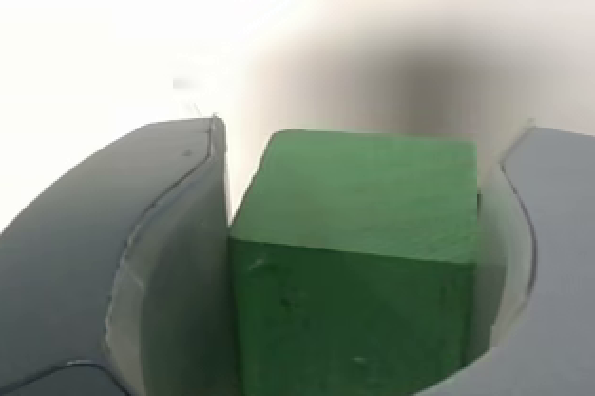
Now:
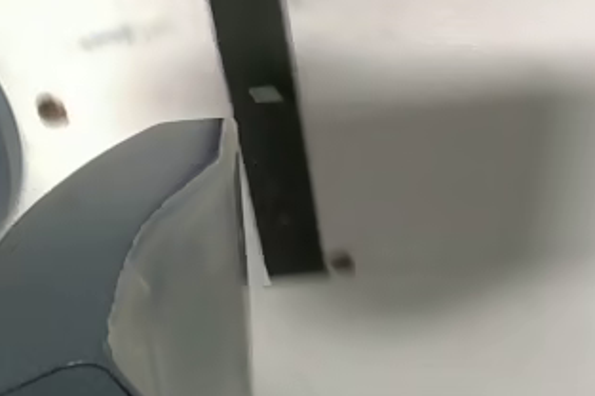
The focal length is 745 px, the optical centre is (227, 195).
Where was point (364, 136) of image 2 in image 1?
hidden
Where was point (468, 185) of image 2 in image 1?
hidden
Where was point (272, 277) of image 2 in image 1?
out of view
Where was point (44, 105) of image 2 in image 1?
out of view
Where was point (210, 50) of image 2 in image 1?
out of view
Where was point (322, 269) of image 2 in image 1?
out of view
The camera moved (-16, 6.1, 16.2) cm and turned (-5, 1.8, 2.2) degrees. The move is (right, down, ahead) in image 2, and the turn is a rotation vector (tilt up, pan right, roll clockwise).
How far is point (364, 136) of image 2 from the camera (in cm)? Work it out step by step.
Match in image 1: hidden, so can't triangulate
Depth: about 21.5 cm
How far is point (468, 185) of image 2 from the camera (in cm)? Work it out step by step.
Match in image 1: hidden, so can't triangulate
Depth: about 22.2 cm
